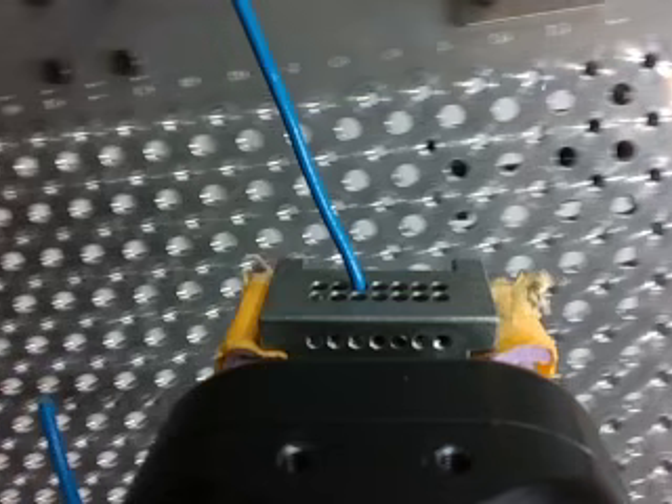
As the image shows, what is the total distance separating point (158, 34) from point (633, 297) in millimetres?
220

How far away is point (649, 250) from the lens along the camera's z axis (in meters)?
0.252

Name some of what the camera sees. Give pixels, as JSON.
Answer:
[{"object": "blue cable", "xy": [301, 158]}]

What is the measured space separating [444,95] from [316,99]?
0.165 feet

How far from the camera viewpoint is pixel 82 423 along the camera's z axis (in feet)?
1.000

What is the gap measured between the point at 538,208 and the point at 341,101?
92 millimetres

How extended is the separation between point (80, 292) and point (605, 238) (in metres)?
0.228

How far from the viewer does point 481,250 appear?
0.875 feet

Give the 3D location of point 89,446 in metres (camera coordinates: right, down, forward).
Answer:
(-0.117, 0.092, 0.308)

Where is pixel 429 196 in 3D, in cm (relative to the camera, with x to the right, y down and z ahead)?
(3.9, -2.3, 26.3)

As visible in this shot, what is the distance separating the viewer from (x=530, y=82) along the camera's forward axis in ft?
0.810

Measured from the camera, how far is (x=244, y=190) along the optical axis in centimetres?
26.4

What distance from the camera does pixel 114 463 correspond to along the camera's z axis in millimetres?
305

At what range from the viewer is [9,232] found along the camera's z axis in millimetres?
291

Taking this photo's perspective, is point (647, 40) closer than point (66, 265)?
Yes

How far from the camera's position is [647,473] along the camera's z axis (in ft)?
0.899
